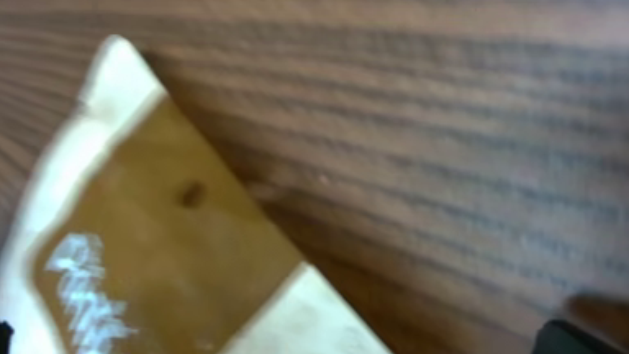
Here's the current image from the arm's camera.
the point at (x=475, y=295) camera range (millimetres): 123
the point at (x=592, y=136) camera distance (millimetres): 111
nearest to cam (the point at (x=254, y=94)|the point at (x=67, y=41)): point at (x=254, y=94)
the point at (x=223, y=164) camera distance (millimetres): 148
viewer distance to the point at (x=569, y=184) (millimetres): 113
the point at (x=274, y=131) range from camera (millimetres): 152
the point at (x=274, y=131) ↔ the point at (x=475, y=295) distance (millimetres): 68
